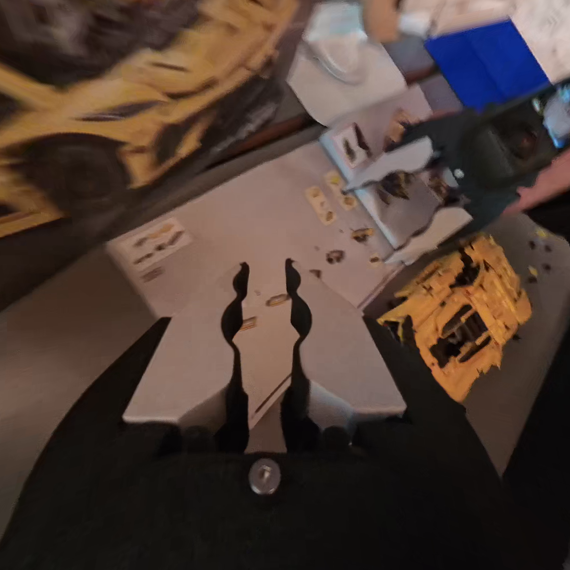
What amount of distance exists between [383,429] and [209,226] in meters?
0.229

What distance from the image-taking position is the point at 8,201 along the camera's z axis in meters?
0.120

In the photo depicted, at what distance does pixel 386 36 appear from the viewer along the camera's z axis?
0.241m

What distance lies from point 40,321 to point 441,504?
0.809 feet

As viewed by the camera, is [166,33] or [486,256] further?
[486,256]

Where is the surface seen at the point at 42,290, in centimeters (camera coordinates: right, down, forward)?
(-18.0, 0.5, 18.9)

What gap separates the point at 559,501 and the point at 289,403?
1.245 feet

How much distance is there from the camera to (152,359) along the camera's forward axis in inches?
2.97

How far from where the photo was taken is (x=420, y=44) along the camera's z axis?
508 millimetres

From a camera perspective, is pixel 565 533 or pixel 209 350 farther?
pixel 565 533

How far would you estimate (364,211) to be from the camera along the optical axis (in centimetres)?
33.1

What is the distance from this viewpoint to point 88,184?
153 millimetres

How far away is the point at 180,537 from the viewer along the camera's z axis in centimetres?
4.1

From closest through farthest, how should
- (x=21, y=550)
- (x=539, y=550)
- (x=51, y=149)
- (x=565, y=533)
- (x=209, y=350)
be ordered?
1. (x=21, y=550)
2. (x=209, y=350)
3. (x=51, y=149)
4. (x=539, y=550)
5. (x=565, y=533)

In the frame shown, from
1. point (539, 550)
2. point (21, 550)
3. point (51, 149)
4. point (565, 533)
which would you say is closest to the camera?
point (21, 550)

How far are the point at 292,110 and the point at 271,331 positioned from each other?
0.898ft

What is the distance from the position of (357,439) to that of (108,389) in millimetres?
63

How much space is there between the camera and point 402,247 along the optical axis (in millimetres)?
305

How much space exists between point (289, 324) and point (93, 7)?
23.1cm

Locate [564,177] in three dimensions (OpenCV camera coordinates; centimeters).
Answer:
(24.1, -9.3, 25.0)

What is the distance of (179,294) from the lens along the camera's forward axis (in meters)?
0.226

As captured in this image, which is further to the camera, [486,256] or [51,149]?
[486,256]

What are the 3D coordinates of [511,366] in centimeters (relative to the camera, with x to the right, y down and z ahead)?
(32.3, 11.8, 40.4)
